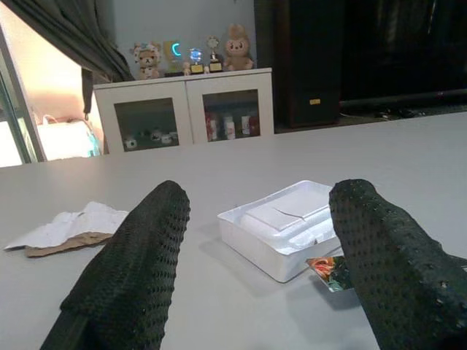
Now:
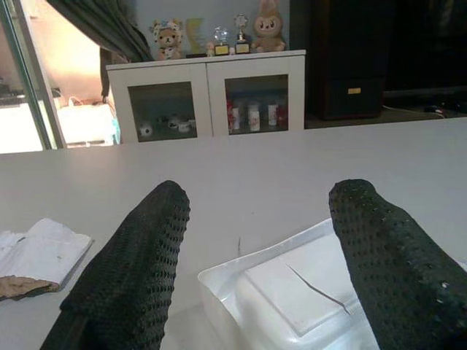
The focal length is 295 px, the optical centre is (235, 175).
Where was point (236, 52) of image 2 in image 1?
[210, 70]
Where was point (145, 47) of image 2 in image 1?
[125, 67]
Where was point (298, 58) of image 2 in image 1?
[265, 75]
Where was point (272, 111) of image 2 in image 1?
[245, 121]
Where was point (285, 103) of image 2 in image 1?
[256, 114]
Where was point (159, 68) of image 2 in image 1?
[142, 87]
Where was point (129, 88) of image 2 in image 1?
[115, 105]
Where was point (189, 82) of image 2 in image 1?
[170, 98]
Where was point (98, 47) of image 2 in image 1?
[80, 67]
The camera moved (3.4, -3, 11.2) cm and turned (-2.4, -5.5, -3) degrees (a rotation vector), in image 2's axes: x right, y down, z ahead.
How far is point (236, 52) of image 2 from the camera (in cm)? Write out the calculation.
Same point in image 1: (210, 70)
Lens distortion: small
Corrected for the turn = (210, 70) rotated by (2.4, 5.5, 3) degrees = (244, 56)
Shift in x = 244 − 236 = 8 px, too small to triangulate
Depth ≈ 114.1 cm
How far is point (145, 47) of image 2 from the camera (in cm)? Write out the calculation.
Same point in image 1: (125, 67)
Lens distortion: small
Corrected for the turn = (125, 67) rotated by (2.4, 5.5, 3) degrees = (161, 51)
Shift in x = 161 − 145 = 16 px
Pixels from centre = 161 − 235 = -74 px
Depth = (focal length × move right − pixels from centre × move ahead) ÷ shift = (295 × 3.4 − (-74) × 11.2) ÷ 16 = (1003 − (-828.8)) ÷ 16 = 1831.8 ÷ 16 = 114.5 cm
